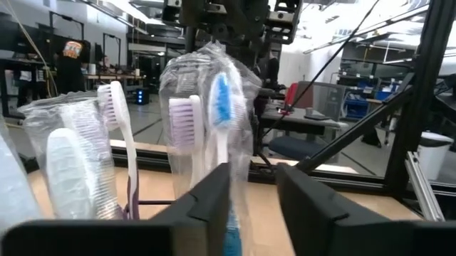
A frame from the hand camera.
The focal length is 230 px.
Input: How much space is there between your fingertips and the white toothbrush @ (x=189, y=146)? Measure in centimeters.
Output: Approx. 4.7 centimeters
